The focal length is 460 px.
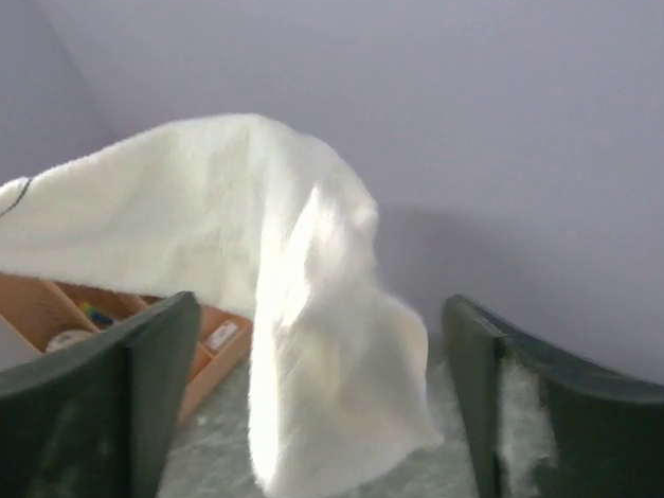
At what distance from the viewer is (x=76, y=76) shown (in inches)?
31.24

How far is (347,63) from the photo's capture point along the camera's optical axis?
48.7 centimetres

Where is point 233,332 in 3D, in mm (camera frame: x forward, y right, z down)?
(754, -161, 136)

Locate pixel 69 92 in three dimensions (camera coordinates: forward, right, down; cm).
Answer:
(78.8, -45.2, -26.9)

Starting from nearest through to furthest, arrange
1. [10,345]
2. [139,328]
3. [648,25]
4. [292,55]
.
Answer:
[139,328]
[648,25]
[292,55]
[10,345]

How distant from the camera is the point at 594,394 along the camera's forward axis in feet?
0.205

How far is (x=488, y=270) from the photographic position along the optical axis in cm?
57.1

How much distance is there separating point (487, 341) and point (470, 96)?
0.387 meters

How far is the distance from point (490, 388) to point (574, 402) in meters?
0.036

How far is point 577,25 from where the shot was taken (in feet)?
1.153

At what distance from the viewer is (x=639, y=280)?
0.465 metres

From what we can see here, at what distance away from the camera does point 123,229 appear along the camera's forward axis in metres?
0.390

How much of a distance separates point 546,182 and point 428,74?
158 mm

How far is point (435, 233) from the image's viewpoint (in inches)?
22.72

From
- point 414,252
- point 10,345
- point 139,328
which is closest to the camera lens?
point 139,328

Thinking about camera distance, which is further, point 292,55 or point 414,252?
point 414,252

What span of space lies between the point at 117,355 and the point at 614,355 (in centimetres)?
60.7

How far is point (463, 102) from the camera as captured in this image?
1.454 ft

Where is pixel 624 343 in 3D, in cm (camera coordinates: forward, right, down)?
(52.8, 34.1, 11.1)

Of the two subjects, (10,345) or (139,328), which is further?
(10,345)

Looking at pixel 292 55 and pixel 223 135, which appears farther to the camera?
pixel 292 55

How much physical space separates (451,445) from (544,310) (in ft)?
0.664

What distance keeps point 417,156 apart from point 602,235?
0.675 feet
